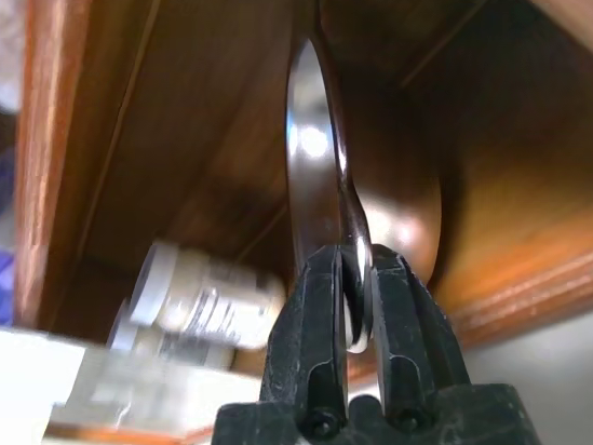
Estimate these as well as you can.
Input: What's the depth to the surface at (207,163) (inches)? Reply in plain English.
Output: In this image, the depth of the surface at (207,163) is roughly 12.6 in.
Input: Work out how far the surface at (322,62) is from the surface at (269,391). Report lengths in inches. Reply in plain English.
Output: The distance separating the surface at (322,62) and the surface at (269,391) is roughly 3.8 in.
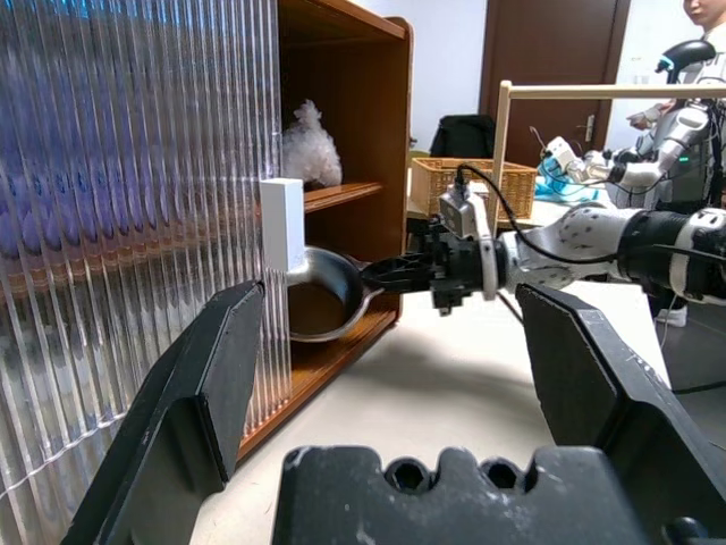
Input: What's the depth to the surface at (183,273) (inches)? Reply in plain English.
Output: In this image, the depth of the surface at (183,273) is roughly 9.2 in.
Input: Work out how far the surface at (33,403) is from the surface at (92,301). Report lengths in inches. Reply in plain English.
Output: The distance separating the surface at (33,403) and the surface at (92,301) is roughly 1.8 in.
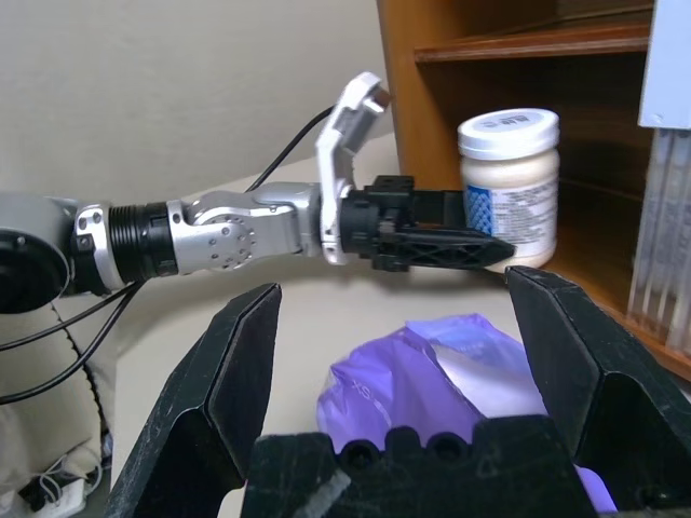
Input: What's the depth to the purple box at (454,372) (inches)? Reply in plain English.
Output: In this image, the depth of the purple box at (454,372) is roughly 5.5 in.
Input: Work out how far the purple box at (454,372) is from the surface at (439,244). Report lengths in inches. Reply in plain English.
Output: The distance separating the purple box at (454,372) and the surface at (439,244) is roughly 5.1 in.
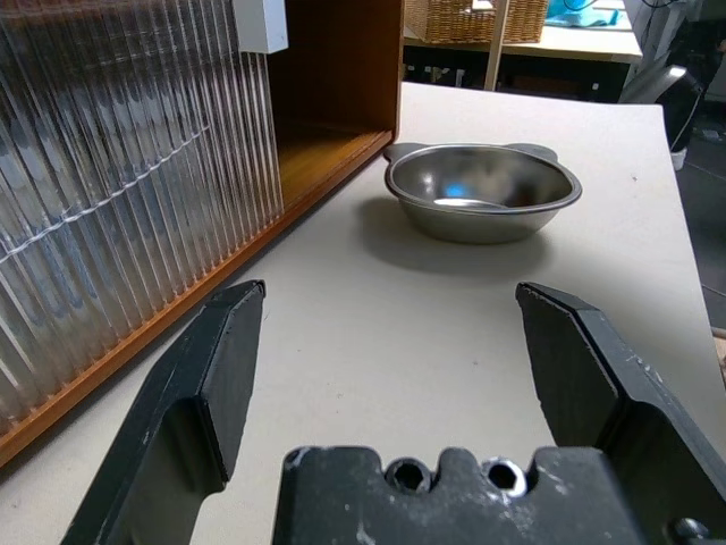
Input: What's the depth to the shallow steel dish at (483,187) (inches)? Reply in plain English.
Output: In this image, the depth of the shallow steel dish at (483,187) is roughly 15.1 in.
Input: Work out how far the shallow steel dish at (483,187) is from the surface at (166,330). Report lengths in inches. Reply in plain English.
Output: The distance separating the shallow steel dish at (483,187) and the surface at (166,330) is roughly 10.8 in.
